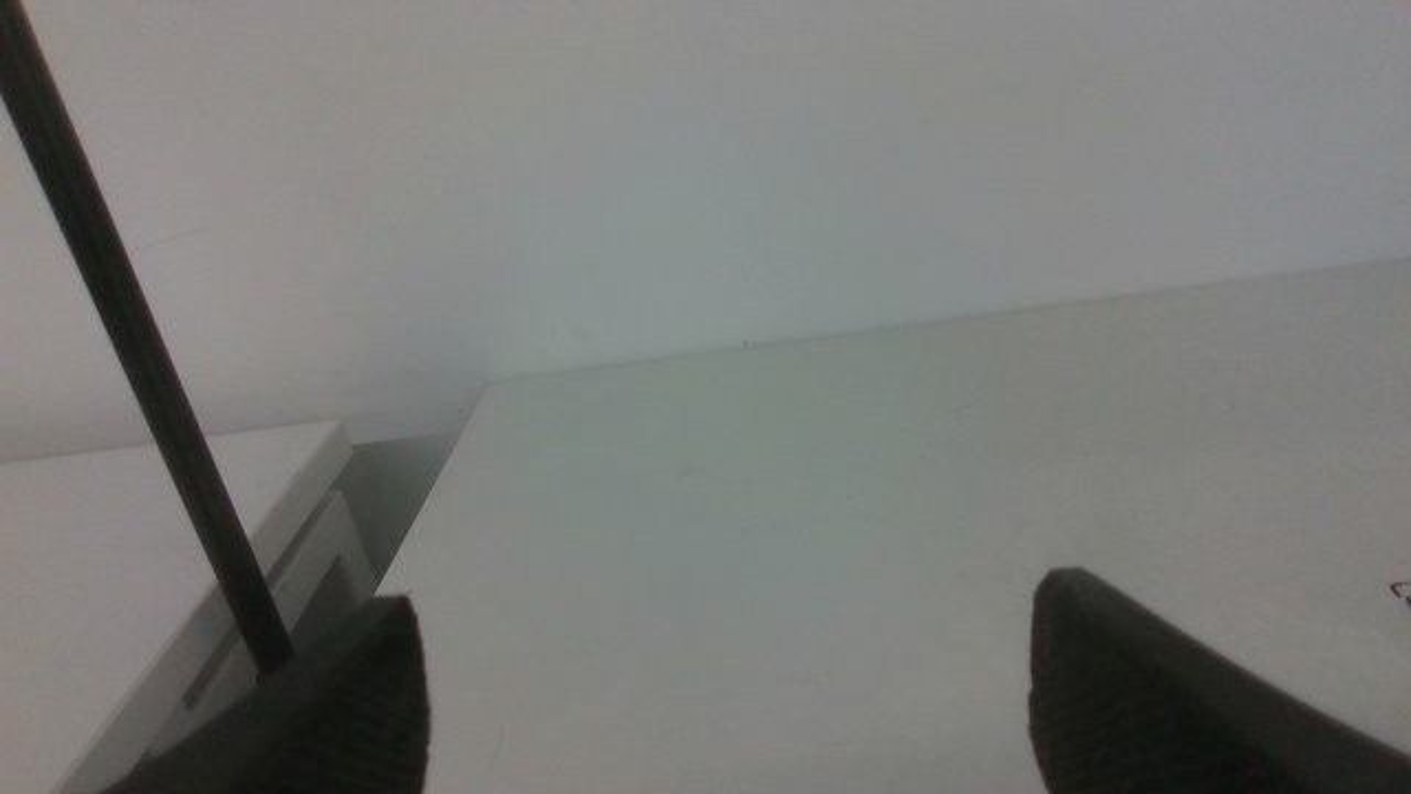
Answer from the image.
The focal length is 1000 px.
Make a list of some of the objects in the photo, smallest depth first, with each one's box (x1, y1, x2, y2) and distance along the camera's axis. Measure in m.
1. white cabinet: [381, 267, 1411, 794]; 0.417 m
2. white cabinet: [0, 421, 373, 792]; 0.450 m

